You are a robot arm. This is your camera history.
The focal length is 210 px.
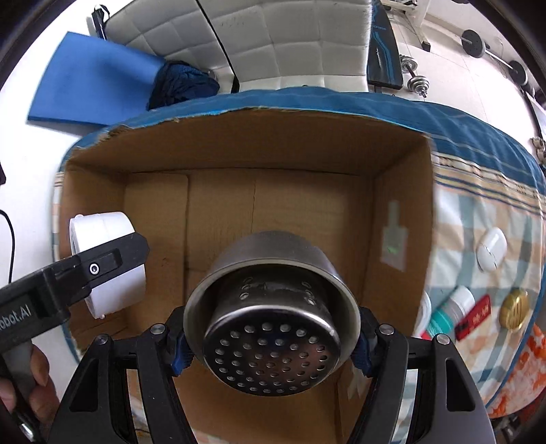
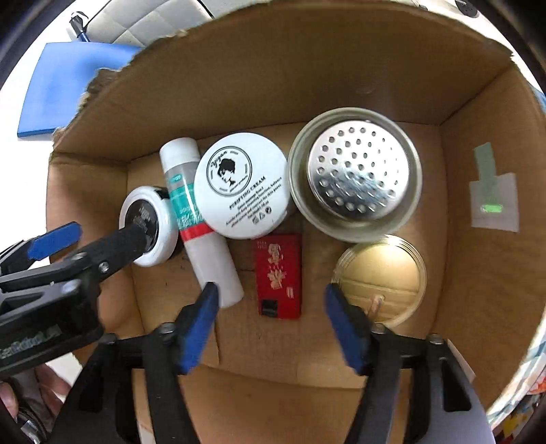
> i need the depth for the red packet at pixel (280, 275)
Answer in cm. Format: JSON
{"answer_cm": 15.5}
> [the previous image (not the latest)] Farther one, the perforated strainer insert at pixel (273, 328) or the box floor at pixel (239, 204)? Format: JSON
{"answer": "box floor"}
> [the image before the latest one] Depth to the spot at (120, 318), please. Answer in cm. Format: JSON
{"answer_cm": 25.0}
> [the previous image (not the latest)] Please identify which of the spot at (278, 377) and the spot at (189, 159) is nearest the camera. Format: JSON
{"answer": "spot at (278, 377)"}
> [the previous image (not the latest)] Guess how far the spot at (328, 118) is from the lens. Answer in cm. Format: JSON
{"answer_cm": 10.3}
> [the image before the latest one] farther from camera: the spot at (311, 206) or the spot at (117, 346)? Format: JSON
{"answer": "spot at (311, 206)"}
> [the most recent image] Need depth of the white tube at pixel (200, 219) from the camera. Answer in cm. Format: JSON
{"answer_cm": 14.4}
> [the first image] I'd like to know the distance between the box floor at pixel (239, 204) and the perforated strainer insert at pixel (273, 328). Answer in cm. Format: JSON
{"answer_cm": 17.1}
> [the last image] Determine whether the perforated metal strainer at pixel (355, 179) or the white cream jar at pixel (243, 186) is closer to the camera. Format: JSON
{"answer": "perforated metal strainer"}
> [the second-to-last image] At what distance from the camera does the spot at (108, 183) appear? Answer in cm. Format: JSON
{"answer_cm": 21.8}
